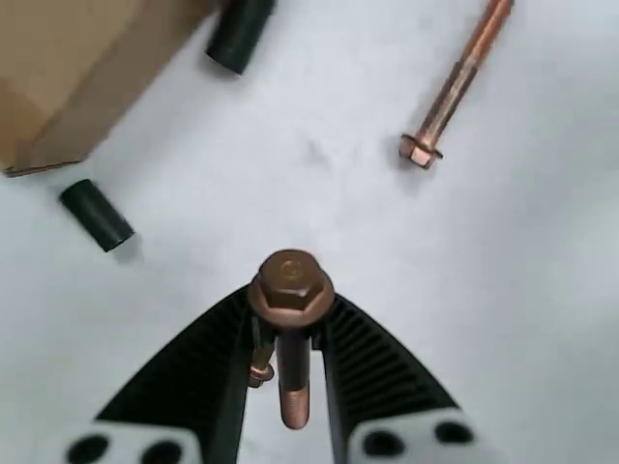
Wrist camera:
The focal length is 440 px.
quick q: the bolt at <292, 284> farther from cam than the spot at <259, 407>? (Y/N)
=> N.
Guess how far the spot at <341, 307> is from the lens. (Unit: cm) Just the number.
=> 12.4
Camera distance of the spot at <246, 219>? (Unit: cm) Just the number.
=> 21.4
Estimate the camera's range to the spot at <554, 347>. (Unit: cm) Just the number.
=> 22.2
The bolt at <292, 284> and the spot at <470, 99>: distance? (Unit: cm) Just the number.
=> 12.6
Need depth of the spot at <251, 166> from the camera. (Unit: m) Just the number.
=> 0.205
